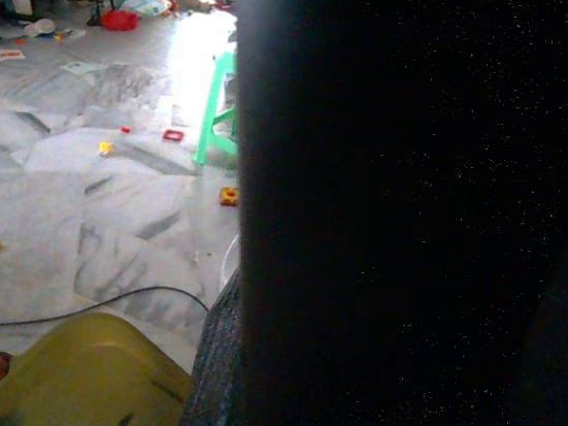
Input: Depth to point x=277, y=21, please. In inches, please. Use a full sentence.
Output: In camera coordinates, point x=277, y=21 has a depth of 2.0 inches.
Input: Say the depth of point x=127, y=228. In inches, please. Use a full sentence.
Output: The camera is separated from point x=127, y=228 by 45.3 inches.
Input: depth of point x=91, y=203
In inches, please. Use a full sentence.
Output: Along the camera's viewing axis, point x=91, y=203 is 47.5 inches out.
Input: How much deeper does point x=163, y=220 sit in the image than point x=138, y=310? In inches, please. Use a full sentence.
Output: In this image, point x=163, y=220 is behind point x=138, y=310 by roughly 9.7 inches.
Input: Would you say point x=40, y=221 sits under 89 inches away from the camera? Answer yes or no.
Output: yes
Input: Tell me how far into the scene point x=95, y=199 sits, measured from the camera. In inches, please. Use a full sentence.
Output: From the viewpoint of this photo, point x=95, y=199 is 48.1 inches away.
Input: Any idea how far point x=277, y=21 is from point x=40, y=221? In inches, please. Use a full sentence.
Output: In the real scene, point x=277, y=21 and point x=40, y=221 are separated by 49.2 inches, point to point.
